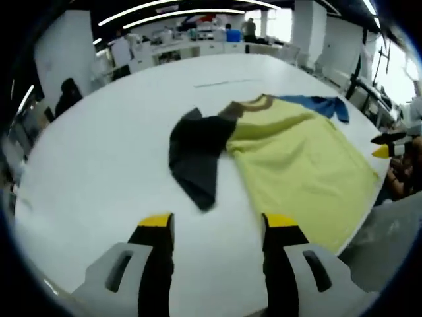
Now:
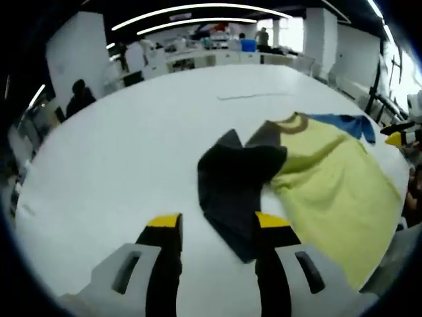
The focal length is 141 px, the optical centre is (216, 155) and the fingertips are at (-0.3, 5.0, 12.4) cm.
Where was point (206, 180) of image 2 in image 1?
[175, 148]
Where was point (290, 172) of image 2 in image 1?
[243, 139]
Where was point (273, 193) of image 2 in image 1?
[229, 156]
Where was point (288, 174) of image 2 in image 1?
[241, 140]
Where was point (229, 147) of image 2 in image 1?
[191, 120]
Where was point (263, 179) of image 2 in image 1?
[219, 144]
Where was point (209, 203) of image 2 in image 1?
[176, 163]
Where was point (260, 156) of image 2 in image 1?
[213, 124]
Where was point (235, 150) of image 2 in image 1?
[194, 121]
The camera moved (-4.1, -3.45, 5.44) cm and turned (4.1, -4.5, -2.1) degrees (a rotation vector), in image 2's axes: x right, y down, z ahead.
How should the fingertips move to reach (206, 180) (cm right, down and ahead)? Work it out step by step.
Same point in image 1: (175, 148)
Lens distortion: small
Without the rotation = (175, 148) rotated by (-4.1, 4.5, 2.1) degrees = (187, 157)
Shift in y = 157 - 180 = -23 px
Pixels from centre = 157 - 155 = 2 px
Depth = (focal length × move down - pixels from centre × move ahead) / shift = (141 × (-3.45) - 2 × 5.44) / (-23) = (-486.45 - 10.88) / (-23) = -497.33 / (-23) = 21.6 cm
Right of the camera = (x - centre x) × depth / focal length = (206 - 216) × 21.6 / 141 = -1.5 cm
Down from the camera = (y - centre y) × depth / focal length = (180 - 155) × 21.6 / 141 = 3.8 cm
Offset = (right, down, depth) - fingertips = (-1.5, 3.8, 21.6) - (-0.3, 5.0, 12.4) = (-1.2, -1.2, 9.2) cm
Between the fingers? no
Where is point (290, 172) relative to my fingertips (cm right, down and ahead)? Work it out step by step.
Same point in image 1: (243, 139)
Lens distortion: too large to triangulate
Depth ≈ 18.5 cm
Right of the camera ≈ 10.9 cm
Down from the camera ≈ 2.6 cm
Offset = (right, down, depth) - fingertips = (10.9, 2.6, 18.5) - (-0.3, 5.0, 12.4) = (11.2, -2.4, 6.1) cm
Between the fingers? no
